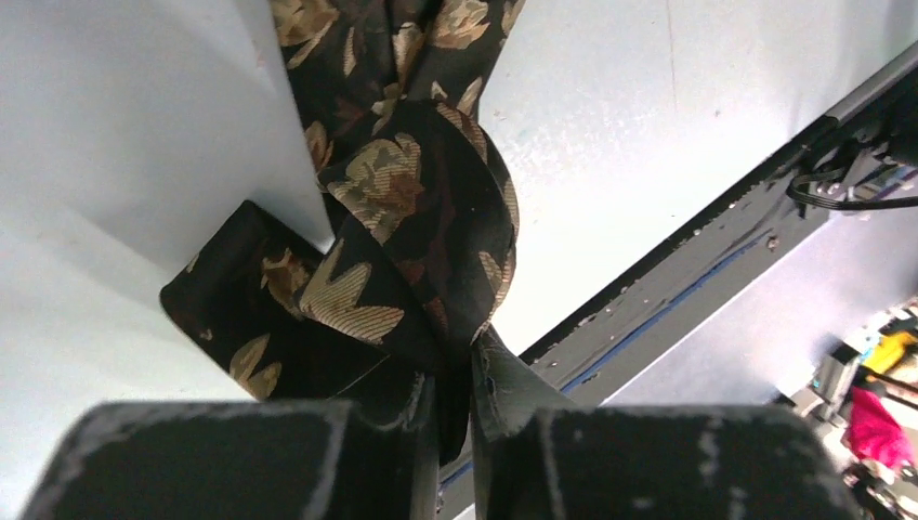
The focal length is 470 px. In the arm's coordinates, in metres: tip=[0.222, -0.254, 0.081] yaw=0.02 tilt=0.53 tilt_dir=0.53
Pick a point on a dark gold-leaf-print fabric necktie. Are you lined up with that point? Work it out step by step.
Dark gold-leaf-print fabric necktie: pixel (393, 297)
Going straight down, the gripper lands at: (378, 211)
Gap right in the image ≈ -0.027 m, ignoring height (the point only appears right of the landing spot because of the viewpoint)
Gap up in the image ≈ 0.041 m, ignoring height (the point only appears below the landing spot because of the viewpoint)
Image right, in the arm's axes = (cos(yaw), sin(yaw)) = (cos(0.02), sin(0.02)) = (1.000, 0.020)
Image up, in the arm's axes = (-sin(yaw), cos(yaw)) = (-0.020, 1.000)
Move = gap right × image right + gap up × image up = -0.027 × (1.000, 0.020) + 0.041 × (-0.020, 1.000) = (-0.028, 0.040) m
New position = tip + move = (0.222, -0.254) + (-0.028, 0.040) = (0.194, -0.214) m
Distance to move = √((-0.028)² + 0.040²) = 0.049 m
Lined up (within 0.02 m)? 0.049 ≥ 0.02, so no
